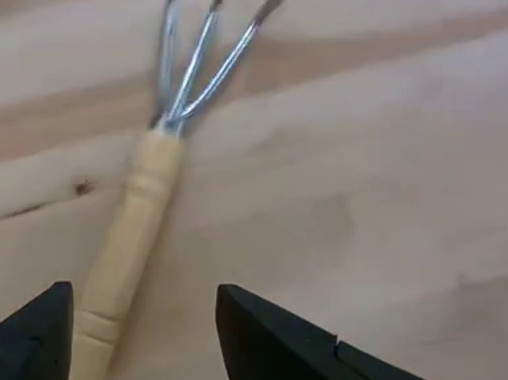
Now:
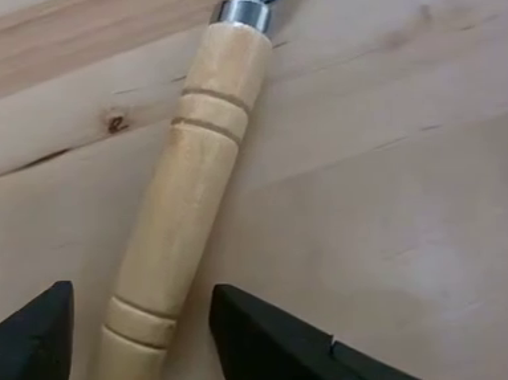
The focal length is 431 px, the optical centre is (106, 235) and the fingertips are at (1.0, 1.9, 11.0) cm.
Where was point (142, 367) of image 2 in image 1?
[95, 356]
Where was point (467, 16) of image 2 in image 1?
[300, 136]
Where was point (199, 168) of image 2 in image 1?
[140, 221]
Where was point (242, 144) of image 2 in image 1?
[167, 206]
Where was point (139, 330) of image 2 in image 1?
[94, 329]
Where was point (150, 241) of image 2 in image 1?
[104, 268]
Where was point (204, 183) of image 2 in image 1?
[143, 230]
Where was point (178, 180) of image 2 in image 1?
[125, 228]
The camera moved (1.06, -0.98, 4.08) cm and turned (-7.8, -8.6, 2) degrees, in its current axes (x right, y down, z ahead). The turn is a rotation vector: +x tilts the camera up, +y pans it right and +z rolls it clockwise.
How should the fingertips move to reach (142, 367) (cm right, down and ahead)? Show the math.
In image 1: (95, 356)
Lens distortion: small
Corrected for the turn = (95, 356) rotated by (7.8, 8.6, -2) degrees = (163, 294)
Shift in y = 294 - 367 = -73 px
Pixels from centre = 294 - 235 = 59 px
Depth = (focal length * move down - pixels from centre * move ahead) / shift = (431 * (-0.98) - 59 * 4.08) / (-73) = (-422.38 - 240.72) / (-73) = -663.1 / (-73) = 9.1 cm
Right of the camera = (x - centre x) * depth / focal length = (142 - 106) * 9.1 / 431 = 0.8 cm
Down from the camera = (y - centre y) * depth / focal length = (367 - 235) * 9.1 / 431 = 2.8 cm
From the fingertips = (right, down, depth) - fingertips = (0.8, 2.8, 9.1) - (1.0, 1.9, 11.0) = (-0.2, 0.9, -1.9) cm
Between the fingers? yes
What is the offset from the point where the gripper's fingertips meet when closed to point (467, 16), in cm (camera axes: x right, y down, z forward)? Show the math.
In image 1: (300, 136)
Lens distortion: small
Corrected for the turn = (300, 136) rotated by (7.8, 8.6, -2) degrees = (390, 51)
Shift in x = 390 - 467 = -77 px
Pixels from centre = 390 - 106 = 284 px
Depth = (focal length * move right - pixels from centre * move ahead) / shift = (431 * 1.06 - 284 * 4.08) / (-77) = (456.86 - 1158.72) / (-77) = -701.86 / (-77) = 9.1 cm
Right of the camera ≈ 7.8 cm
Down from the camera ≈ -4.7 cm
From the fingertips = (right, down, depth) - fingertips = (7.8, -4.7, 9.1) - (1.0, 1.9, 11.0) = (6.8, -6.6, -1.9) cm
Between the fingers? no
